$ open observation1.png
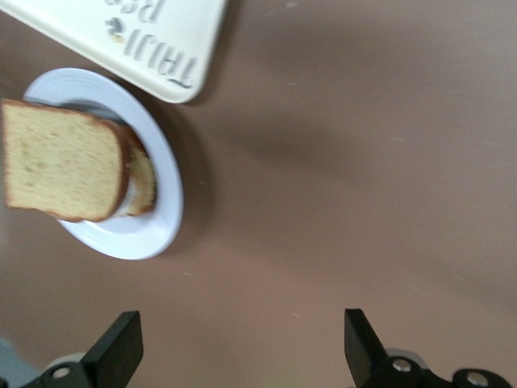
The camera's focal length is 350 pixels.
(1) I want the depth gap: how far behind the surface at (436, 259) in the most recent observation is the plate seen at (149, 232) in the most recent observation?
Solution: My estimate is 3.5 inches.
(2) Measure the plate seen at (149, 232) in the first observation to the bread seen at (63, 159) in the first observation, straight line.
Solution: About 4.5 inches apart.
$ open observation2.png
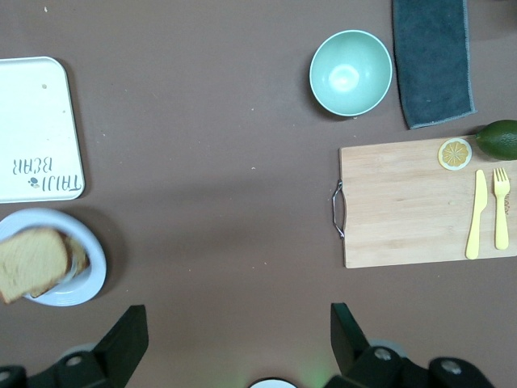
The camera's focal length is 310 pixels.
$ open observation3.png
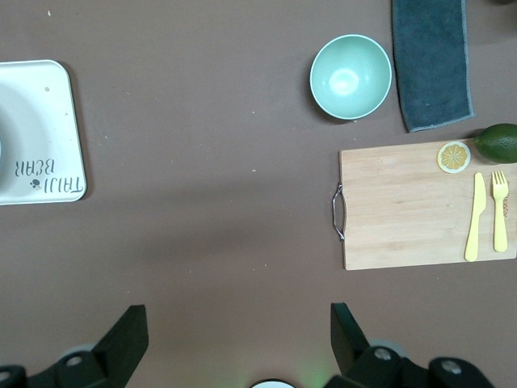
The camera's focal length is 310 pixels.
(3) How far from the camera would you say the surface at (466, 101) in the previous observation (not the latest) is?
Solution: 21.8 inches, roughly.
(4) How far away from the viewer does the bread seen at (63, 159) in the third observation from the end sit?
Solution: The camera is 13.4 inches from the bread seen at (63, 159) in the third observation from the end.
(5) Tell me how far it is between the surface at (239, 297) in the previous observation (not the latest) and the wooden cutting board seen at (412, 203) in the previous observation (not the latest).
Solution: Around 15.3 inches.
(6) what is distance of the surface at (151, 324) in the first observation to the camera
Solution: I'd say 20.1 inches.
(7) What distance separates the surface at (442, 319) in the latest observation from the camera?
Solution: Looks like 25.2 inches.
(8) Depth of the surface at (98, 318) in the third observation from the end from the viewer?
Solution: Looks like 22.1 inches.
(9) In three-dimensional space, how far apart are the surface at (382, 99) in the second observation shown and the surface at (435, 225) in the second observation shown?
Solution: They're about 10.1 inches apart.
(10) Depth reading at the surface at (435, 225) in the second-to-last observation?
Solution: It's roughly 23.3 inches from the lens.
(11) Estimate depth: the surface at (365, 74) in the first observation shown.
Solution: Close to 10.3 inches.
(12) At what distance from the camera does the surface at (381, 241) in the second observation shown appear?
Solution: Roughly 23.7 inches.
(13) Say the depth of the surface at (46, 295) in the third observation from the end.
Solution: Estimated at 23.6 inches.
